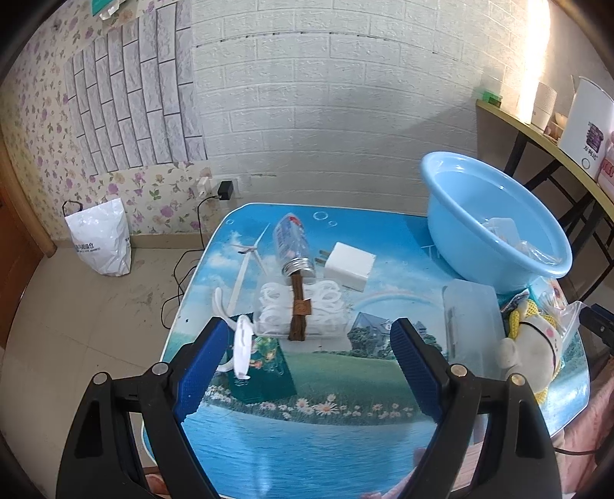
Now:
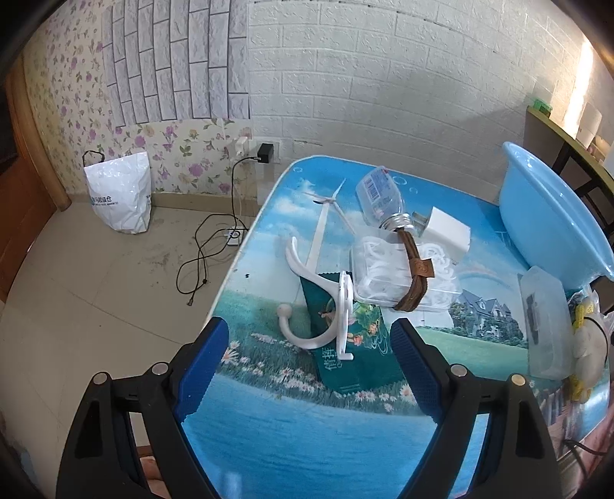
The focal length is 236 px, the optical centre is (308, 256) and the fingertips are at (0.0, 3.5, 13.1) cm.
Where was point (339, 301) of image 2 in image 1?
[235, 339]
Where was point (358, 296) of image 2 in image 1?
[256, 332]
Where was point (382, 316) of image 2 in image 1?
[279, 346]
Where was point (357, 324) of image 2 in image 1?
[257, 353]
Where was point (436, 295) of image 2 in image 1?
[325, 326]
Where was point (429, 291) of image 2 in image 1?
[313, 324]
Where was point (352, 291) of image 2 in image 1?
[250, 329]
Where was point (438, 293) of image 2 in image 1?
[325, 324]
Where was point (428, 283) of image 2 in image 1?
[307, 319]
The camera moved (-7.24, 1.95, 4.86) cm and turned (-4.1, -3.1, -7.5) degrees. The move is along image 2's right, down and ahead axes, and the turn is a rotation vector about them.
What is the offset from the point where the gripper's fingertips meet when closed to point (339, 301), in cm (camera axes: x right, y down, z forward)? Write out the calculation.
In image 1: (235, 339)
Lens distortion: too large to triangulate
Depth ~ 13.2 cm
Right of the camera = (x - centre x) * depth / focal length = (339 - 308) * 13.2 / 236 = 1.7 cm
Down from the camera = (y - centre y) * depth / focal length = (301 - 256) * 13.2 / 236 = 2.5 cm
From the fingertips = (right, down, depth) - fingertips = (1.7, 2.5, 13.2) - (0.0, 3.5, 13.1) = (1.7, -1.0, 0.1) cm
Would closing now pinch that exact spot? yes
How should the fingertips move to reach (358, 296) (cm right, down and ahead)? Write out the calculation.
In image 1: (256, 332)
Lens distortion: small
With the camera's turn undone = (256, 332) rotated by (4.1, 3.1, 7.5) degrees = (262, 307)
Disparity in x = 262 - 358 = -96 px
Pixels from centre = 262 - 308 = -46 px
Depth = (focal length * move right - pixels from centre * move ahead) / disparity = (236 * (-7.24) - (-46) * 4.86) / (-96) = (-1708.64 - (-223.56)) / (-96) = -1485.08 / (-96) = 15.5 cm
Right of the camera = (x - centre x) * depth / focal length = (358 - 308) * 15.5 / 236 = 3.3 cm
Down from the camera = (y - centre y) * depth / focal length = (296 - 256) * 15.5 / 236 = 2.6 cm
From the fingertips = (right, down, depth) - fingertips = (3.3, 2.6, 15.5) - (0.0, 3.5, 13.1) = (3.3, -0.9, 2.4) cm
Would closing now pinch that exact spot? no
